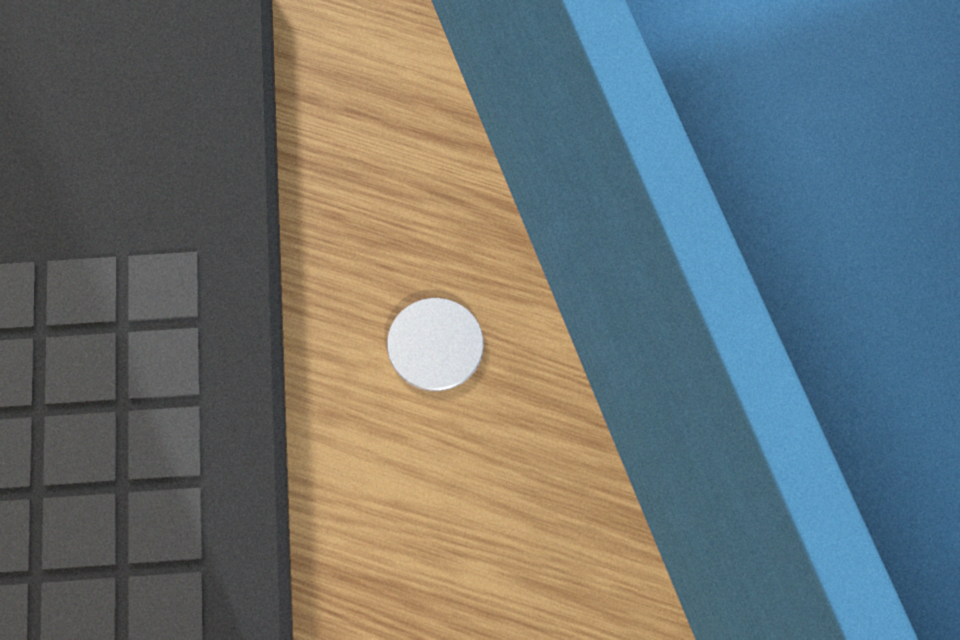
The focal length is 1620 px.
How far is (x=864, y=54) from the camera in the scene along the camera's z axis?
16.24 inches

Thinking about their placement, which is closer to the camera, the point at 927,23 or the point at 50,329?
the point at 50,329

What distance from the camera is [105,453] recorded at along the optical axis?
366 mm

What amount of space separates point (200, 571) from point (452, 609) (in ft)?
0.188

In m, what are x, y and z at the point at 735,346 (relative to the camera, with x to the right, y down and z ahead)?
(0.041, 0.004, 0.263)

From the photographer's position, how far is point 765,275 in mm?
393

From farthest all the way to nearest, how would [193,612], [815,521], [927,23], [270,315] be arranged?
[927,23] > [270,315] > [193,612] > [815,521]

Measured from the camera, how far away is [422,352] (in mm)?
386

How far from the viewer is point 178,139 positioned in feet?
1.291

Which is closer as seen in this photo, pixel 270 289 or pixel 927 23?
pixel 270 289

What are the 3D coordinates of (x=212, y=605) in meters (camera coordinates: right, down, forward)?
(-0.059, 0.063, 0.356)

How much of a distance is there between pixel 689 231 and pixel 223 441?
14.2 centimetres

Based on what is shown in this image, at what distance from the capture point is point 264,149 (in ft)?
1.288

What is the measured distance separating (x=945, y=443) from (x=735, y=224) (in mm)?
72

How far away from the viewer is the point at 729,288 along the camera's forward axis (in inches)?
10.49

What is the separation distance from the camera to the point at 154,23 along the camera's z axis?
404 millimetres

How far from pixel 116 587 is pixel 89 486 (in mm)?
24
